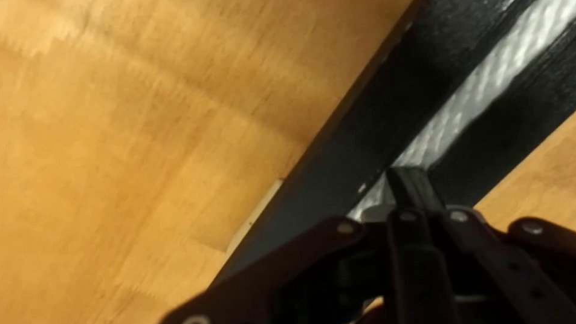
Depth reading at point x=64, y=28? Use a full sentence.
The range from the camera to point x=64, y=28 is 202 millimetres.
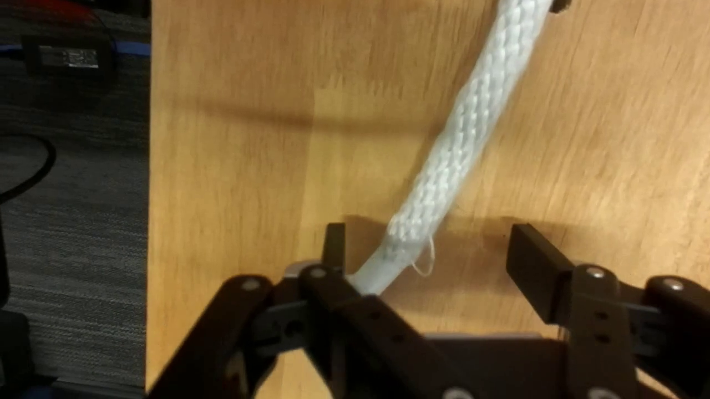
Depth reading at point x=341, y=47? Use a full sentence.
The range from the camera to point x=341, y=47 is 156 millimetres.
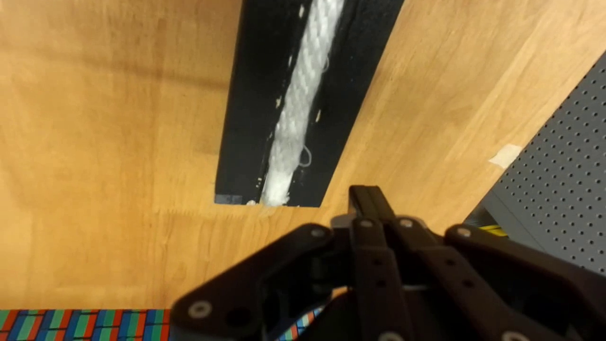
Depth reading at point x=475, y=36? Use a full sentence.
The range from the camera to point x=475, y=36 is 232 millimetres.
